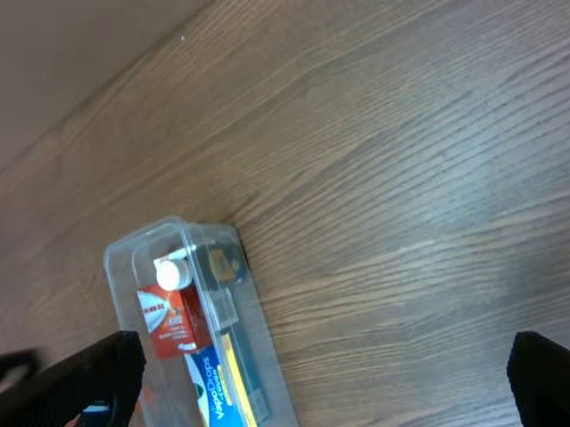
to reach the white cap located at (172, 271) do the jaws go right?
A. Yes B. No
B
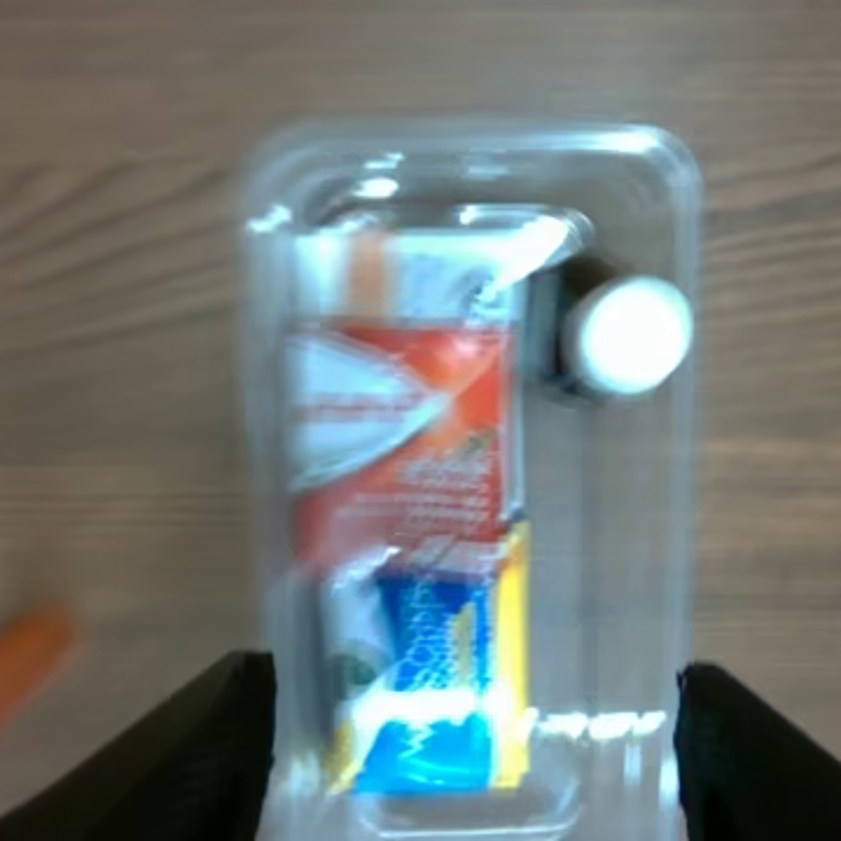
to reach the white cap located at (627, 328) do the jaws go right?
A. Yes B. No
A
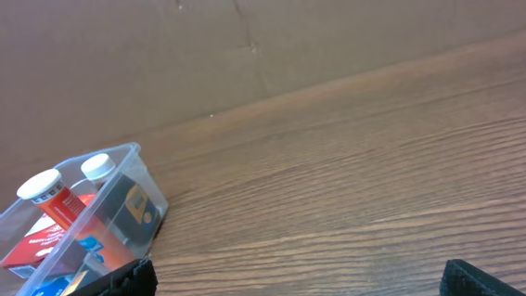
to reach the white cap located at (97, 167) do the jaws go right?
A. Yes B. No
B
